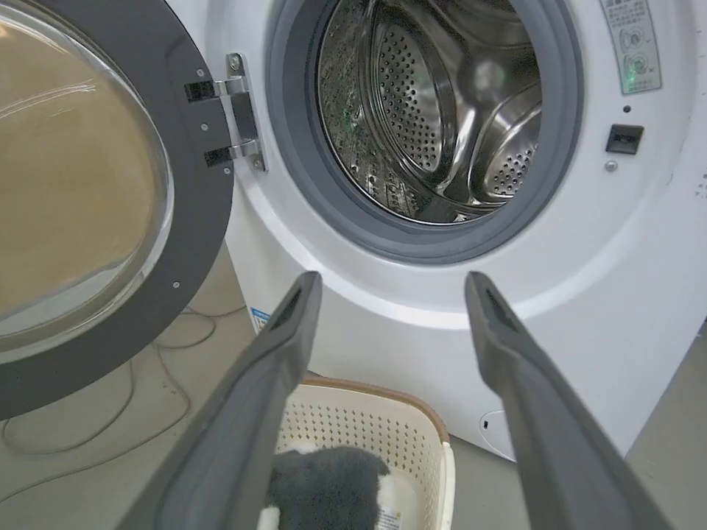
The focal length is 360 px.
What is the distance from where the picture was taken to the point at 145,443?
63.5 cm

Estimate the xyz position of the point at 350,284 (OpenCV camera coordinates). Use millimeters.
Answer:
(-4, 27, 515)

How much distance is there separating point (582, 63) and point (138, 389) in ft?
2.825

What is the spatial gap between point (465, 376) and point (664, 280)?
0.835ft

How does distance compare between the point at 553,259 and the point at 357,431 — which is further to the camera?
the point at 357,431

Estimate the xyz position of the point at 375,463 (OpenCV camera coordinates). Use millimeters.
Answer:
(27, 238, 434)

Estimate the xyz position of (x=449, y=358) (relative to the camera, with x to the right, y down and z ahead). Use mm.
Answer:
(123, 120, 458)

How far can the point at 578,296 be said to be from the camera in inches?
12.67

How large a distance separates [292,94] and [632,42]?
0.339m

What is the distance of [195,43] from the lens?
432 millimetres

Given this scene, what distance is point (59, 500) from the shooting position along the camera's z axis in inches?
22.11

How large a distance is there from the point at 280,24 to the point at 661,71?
0.344 meters

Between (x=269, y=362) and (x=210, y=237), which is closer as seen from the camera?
(x=269, y=362)

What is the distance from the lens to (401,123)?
0.724 metres

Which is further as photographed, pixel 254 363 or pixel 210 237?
pixel 210 237

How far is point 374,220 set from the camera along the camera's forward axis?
0.481 meters

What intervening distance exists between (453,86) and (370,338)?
475 mm

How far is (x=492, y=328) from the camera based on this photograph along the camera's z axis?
3.37 inches

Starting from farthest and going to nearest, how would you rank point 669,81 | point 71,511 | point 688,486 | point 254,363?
point 71,511, point 688,486, point 669,81, point 254,363

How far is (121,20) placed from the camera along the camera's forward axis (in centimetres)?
35.2

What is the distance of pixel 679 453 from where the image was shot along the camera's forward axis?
49.7 centimetres

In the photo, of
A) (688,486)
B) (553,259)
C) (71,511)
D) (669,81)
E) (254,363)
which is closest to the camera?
(254,363)

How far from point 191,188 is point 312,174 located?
143 mm
